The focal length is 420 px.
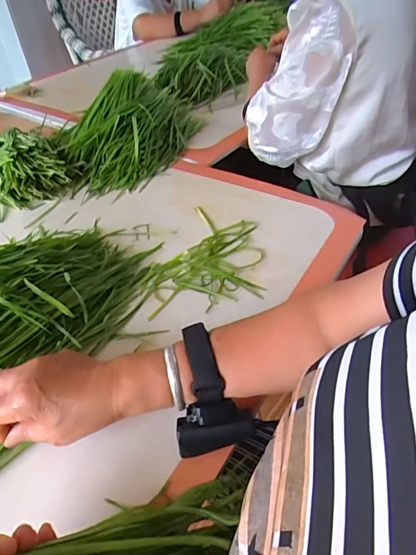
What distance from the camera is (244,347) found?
35.7 cm

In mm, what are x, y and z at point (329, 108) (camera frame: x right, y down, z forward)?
(224, -311, 763)

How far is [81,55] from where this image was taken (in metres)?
1.94

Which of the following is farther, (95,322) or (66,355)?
(95,322)

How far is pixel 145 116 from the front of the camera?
803 mm

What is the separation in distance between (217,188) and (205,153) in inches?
6.18

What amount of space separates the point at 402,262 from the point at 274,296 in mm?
239

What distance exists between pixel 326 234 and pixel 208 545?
0.44 metres

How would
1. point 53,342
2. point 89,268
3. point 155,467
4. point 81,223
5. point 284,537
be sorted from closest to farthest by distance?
1. point 284,537
2. point 155,467
3. point 53,342
4. point 89,268
5. point 81,223

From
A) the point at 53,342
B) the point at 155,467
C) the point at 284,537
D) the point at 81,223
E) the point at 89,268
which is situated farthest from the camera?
the point at 81,223

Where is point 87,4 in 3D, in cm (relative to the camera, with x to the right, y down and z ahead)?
(-60.4, -136.4, 206.0)

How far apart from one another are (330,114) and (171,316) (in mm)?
517

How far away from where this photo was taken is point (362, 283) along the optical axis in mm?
340

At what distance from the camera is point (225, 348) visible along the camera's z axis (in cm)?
36.0

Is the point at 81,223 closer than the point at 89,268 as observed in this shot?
No

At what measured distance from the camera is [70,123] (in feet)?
3.16

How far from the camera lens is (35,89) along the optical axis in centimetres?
117.2

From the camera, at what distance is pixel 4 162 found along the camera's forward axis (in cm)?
71.4

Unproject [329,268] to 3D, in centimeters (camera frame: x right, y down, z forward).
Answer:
(16.2, -1.2, 55.4)

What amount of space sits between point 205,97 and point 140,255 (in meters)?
0.63

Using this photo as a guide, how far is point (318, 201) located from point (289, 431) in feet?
1.57

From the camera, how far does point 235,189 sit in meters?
0.70

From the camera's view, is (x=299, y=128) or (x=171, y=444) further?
(x=299, y=128)
